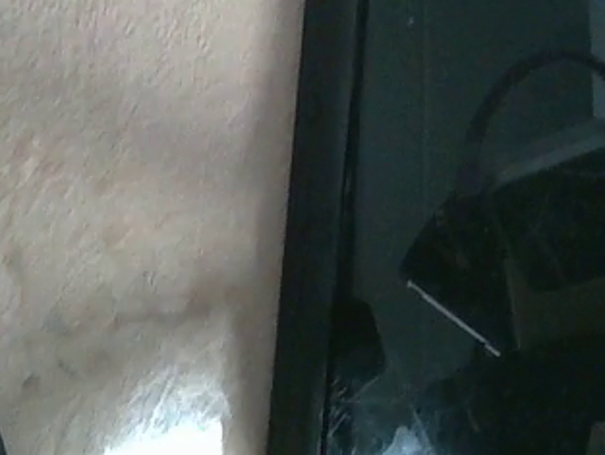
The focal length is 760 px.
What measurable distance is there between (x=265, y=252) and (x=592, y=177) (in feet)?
0.218

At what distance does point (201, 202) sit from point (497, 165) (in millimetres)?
52

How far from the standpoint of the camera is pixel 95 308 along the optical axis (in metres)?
0.104

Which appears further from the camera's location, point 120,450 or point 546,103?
point 546,103

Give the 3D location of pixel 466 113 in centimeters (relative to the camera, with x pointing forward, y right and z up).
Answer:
(12.5, 2.7, 1.9)

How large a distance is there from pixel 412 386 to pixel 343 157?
4.0 cm

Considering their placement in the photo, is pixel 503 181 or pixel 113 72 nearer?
pixel 113 72

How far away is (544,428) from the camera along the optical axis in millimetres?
143

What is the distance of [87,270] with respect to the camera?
10.3cm

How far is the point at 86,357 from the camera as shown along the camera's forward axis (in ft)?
0.341

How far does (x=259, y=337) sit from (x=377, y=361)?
1.9cm

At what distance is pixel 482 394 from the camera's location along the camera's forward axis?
5.26 inches

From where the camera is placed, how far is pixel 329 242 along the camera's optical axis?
4.50 inches

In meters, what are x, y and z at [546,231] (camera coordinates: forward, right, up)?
(0.137, 0.044, -0.001)

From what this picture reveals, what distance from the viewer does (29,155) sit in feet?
0.316

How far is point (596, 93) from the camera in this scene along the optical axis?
0.461 feet

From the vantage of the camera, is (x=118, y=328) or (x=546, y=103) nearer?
(x=118, y=328)

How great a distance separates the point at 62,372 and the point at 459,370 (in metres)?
0.065

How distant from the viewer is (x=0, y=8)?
0.092 metres

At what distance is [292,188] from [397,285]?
0.023 m

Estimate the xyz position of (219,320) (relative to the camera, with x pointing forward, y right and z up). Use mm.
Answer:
(115, -13, -14)
